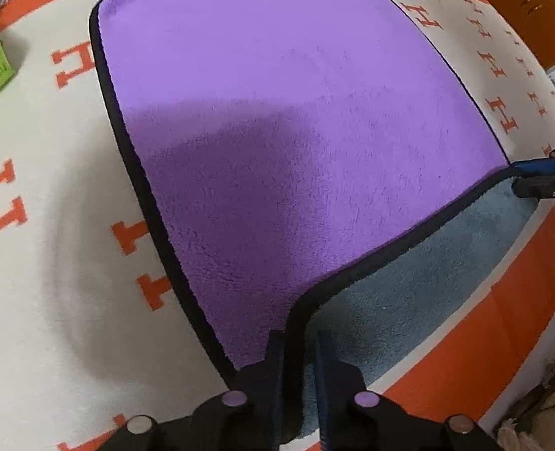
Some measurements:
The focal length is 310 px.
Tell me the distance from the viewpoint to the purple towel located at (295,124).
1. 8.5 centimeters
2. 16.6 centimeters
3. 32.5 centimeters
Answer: 2
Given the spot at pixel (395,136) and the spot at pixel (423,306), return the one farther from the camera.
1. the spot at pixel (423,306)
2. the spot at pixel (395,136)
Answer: 2
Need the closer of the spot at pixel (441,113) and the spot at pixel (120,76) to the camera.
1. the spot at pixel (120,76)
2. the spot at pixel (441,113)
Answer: 1
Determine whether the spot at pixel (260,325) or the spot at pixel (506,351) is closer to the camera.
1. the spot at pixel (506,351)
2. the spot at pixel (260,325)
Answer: 2
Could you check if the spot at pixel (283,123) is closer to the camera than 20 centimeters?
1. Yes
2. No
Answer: 1
